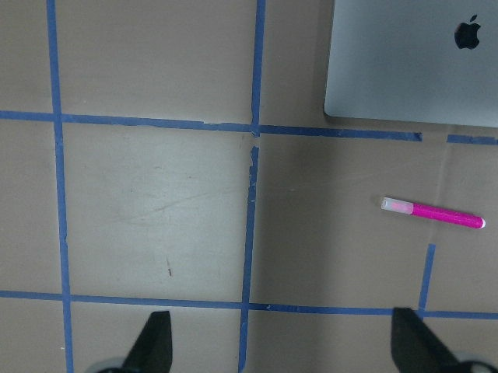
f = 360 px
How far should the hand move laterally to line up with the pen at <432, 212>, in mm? right 213 millimetres
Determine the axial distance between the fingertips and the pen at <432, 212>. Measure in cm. 29.5 centimetres
